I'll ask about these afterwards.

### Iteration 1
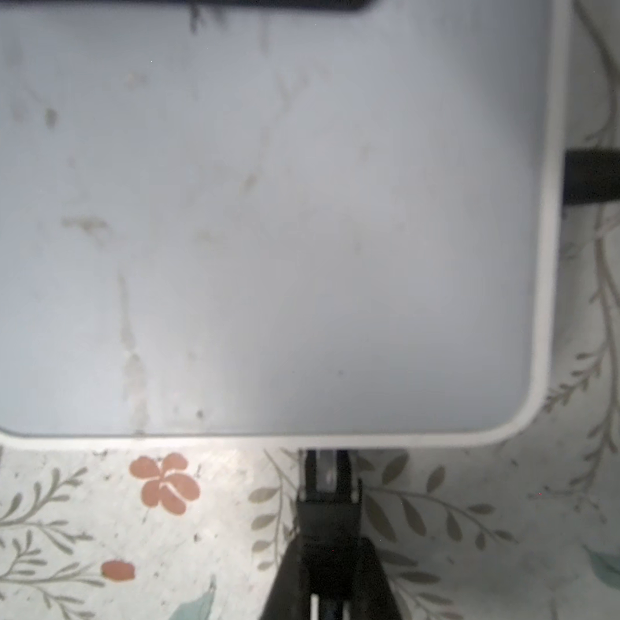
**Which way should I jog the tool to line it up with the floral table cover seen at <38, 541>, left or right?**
left


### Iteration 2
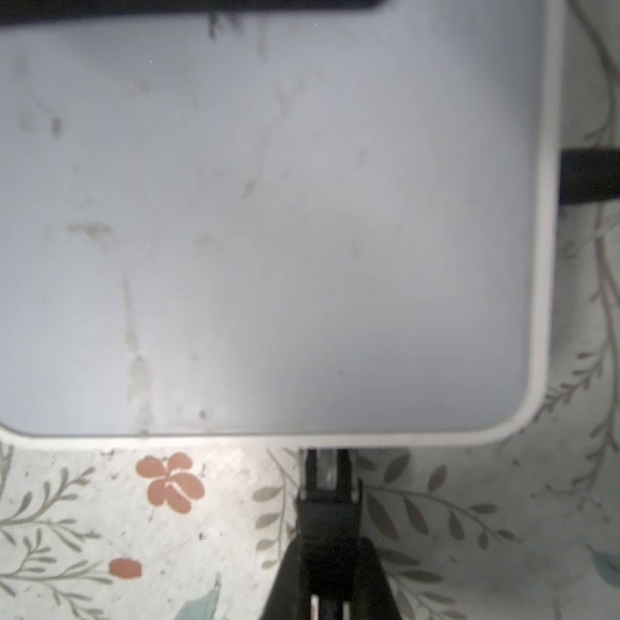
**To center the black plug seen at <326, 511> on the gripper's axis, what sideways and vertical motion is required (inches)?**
left 0.0 inches, up 0.9 inches


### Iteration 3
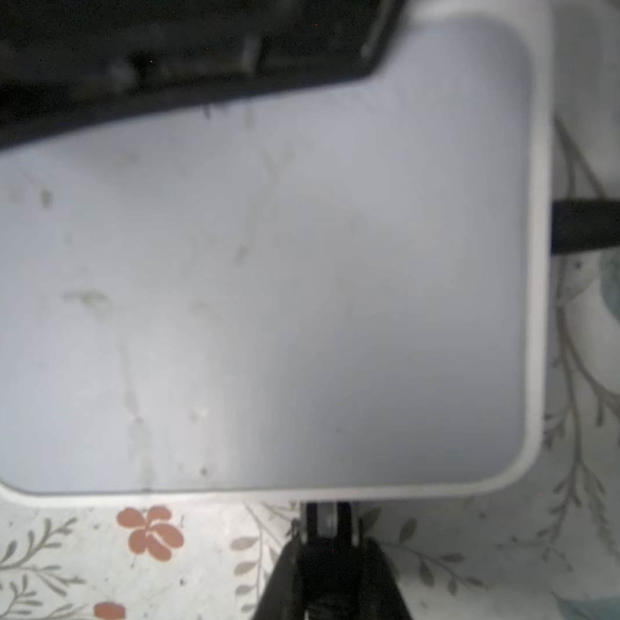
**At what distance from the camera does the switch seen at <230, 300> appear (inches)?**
~2.5 inches

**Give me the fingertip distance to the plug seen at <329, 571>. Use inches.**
~0.7 inches

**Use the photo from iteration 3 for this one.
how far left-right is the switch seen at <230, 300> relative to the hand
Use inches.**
left 0.6 inches


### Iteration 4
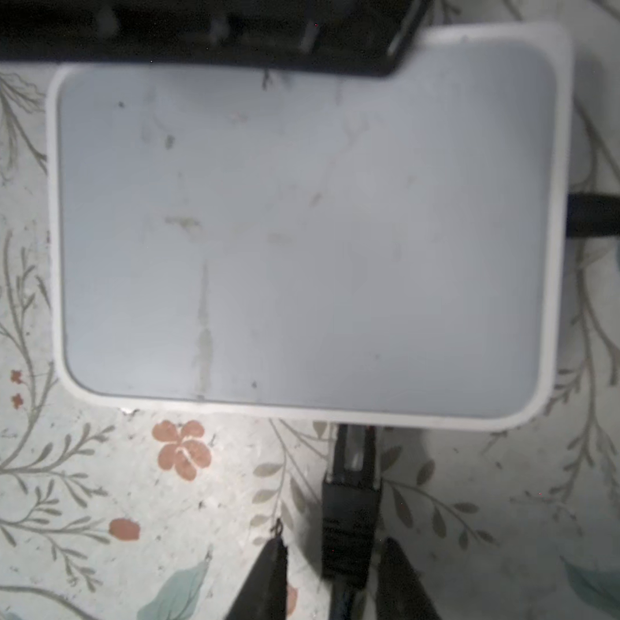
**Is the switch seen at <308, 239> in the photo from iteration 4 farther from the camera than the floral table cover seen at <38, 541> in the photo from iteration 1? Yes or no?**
no

